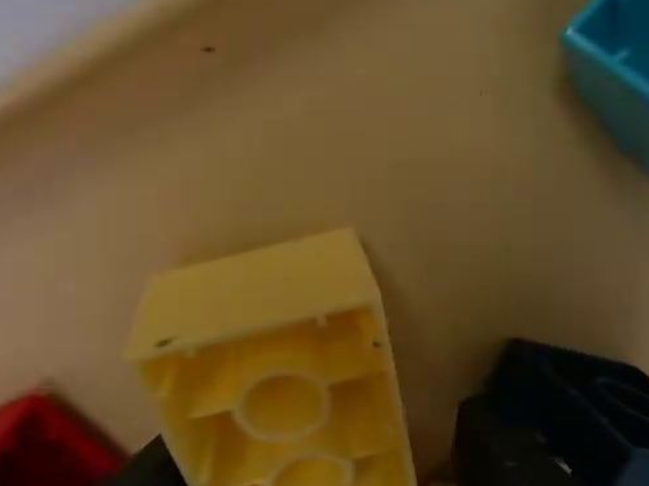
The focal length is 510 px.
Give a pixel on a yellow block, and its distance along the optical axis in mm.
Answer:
(258,293), 71 mm

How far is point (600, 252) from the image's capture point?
93mm

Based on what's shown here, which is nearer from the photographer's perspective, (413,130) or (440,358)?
(413,130)

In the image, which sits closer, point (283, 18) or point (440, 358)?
point (283, 18)

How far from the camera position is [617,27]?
6.6cm

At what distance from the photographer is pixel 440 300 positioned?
0.093 m

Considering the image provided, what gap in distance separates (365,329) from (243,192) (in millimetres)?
28

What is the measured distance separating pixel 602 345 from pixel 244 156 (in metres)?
0.082

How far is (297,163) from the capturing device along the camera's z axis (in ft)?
0.258

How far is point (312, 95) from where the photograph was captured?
0.074 metres

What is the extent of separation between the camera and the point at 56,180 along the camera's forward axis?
75 mm

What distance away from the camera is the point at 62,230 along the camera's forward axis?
0.078m

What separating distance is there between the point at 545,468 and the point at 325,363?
0.105 feet

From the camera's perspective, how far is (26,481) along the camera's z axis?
0.083 metres

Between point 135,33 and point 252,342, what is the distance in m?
0.045

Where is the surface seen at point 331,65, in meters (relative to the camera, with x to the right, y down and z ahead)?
(0.001, -0.025, 0.073)

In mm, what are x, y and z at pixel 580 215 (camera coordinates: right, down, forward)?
(46, -5, 89)
